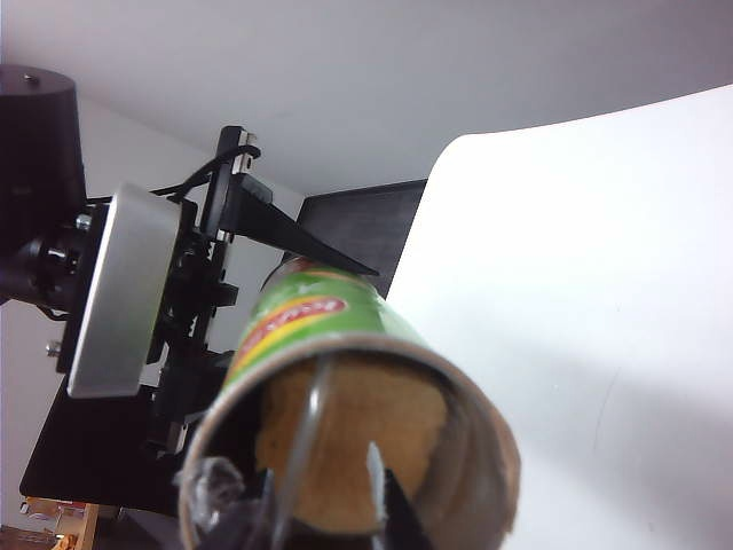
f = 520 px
Distance of the white desk at 573,288 from the lens? (in cm) Roughly is fine. Depth: 39 cm.
Find the distance between the spot at pixel 111,304 and the camera. (in cm) Roughly is fine. About 19 cm.
